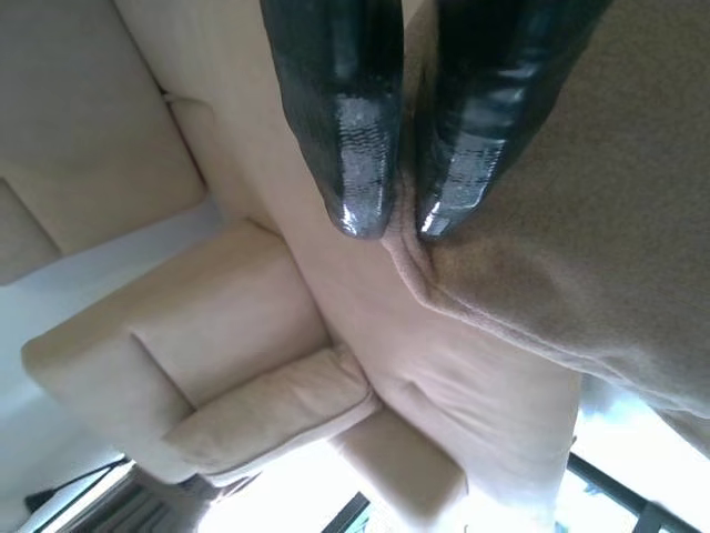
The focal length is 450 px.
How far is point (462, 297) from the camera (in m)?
0.105
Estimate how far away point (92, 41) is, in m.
0.887
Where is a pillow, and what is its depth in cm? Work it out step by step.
Pixel: (316, 396)
Edges: (182, 455), (363, 376)
Apparent size = √((363 - 182)² + (455 - 376)²) = 197 px
Actual size ≈ 44.2 cm
Distance from the camera = focal length · actual size / apparent size = 450 · 44.2 / 197 = 101.0 cm
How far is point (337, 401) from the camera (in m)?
1.027
